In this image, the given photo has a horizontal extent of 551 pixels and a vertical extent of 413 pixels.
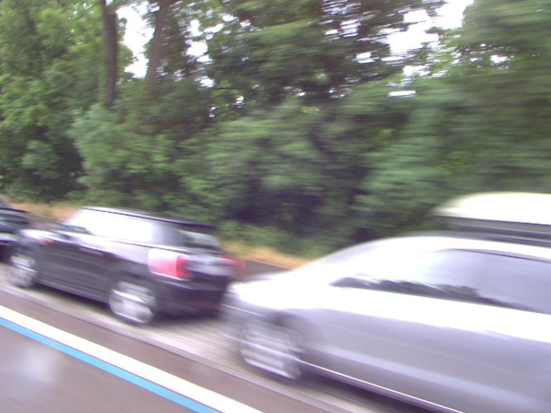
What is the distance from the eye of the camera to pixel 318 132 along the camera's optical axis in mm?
12766

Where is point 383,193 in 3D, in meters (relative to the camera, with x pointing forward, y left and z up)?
(9.85, -2.40, 0.28)

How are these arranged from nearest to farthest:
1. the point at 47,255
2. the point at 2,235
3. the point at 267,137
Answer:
the point at 47,255 → the point at 2,235 → the point at 267,137

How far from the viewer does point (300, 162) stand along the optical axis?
1134 centimetres

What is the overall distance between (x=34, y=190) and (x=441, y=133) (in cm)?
1876

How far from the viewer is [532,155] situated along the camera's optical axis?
24.1ft

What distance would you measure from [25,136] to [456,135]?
1854cm

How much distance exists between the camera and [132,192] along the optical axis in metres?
18.4

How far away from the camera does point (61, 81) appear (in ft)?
62.9

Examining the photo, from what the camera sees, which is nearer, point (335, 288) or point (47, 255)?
point (335, 288)

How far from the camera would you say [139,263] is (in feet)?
18.4

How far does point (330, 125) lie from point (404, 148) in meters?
2.72

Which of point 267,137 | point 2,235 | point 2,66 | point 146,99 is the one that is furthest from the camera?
point 2,66

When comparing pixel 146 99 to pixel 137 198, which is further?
pixel 146 99

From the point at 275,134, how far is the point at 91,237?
628 cm

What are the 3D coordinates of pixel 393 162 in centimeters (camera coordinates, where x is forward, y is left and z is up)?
(1019, -271, 97)

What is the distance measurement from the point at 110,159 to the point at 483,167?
37.9ft

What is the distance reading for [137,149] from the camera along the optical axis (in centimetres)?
1535

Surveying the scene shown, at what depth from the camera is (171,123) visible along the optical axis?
60.2 ft

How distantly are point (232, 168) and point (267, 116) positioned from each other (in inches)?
71.2

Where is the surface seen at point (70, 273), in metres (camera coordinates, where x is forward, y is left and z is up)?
(6.32, 2.85, -0.90)

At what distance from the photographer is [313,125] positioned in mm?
12090

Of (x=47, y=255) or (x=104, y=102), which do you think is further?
(x=104, y=102)
